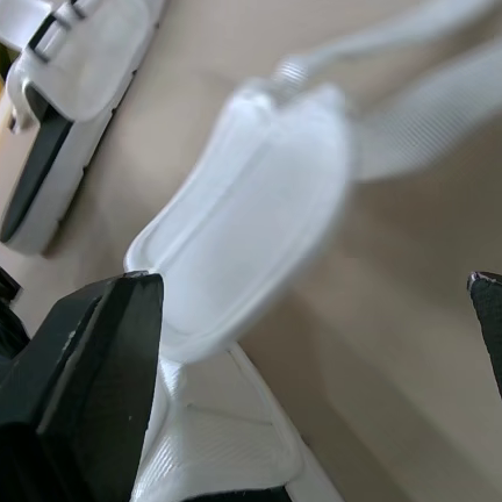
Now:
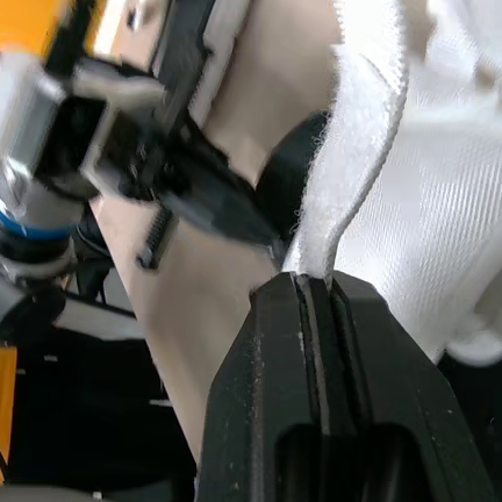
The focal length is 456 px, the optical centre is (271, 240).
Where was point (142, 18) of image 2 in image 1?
[21, 125]
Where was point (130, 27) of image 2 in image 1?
[12, 130]
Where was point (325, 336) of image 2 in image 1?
on the gripper
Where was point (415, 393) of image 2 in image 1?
on the gripper
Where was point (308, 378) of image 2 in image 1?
on the gripper
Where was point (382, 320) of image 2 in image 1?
on the gripper
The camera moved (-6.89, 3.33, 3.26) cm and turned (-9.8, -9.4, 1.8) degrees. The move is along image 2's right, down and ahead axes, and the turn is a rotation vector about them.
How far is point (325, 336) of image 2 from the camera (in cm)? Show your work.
Match in image 1: it moves with the camera, so can't triangulate
Estimated depth ≈ 6.9 cm
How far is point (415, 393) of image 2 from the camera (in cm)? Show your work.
Match in image 1: it moves with the camera, so can't triangulate
Estimated depth ≈ 6.1 cm
